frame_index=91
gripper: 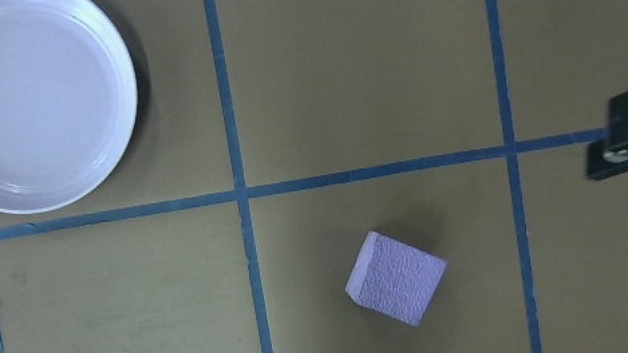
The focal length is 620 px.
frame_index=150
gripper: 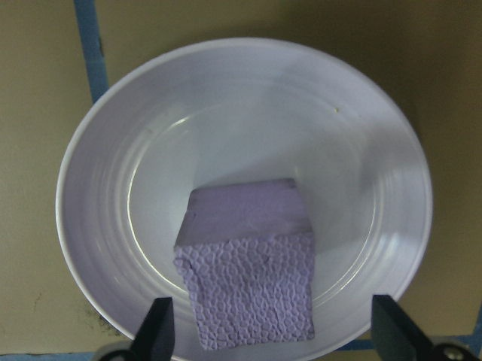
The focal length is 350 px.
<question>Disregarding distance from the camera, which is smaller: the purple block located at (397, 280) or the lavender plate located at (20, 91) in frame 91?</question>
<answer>The purple block.</answer>
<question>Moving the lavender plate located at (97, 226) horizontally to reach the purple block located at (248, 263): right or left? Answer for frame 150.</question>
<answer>Right.</answer>
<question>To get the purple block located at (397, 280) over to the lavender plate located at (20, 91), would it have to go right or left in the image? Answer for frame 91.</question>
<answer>Left.</answer>
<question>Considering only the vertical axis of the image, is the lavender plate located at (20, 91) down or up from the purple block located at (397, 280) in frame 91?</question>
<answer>Up.</answer>
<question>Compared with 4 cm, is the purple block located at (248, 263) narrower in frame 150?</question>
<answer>Nope.</answer>
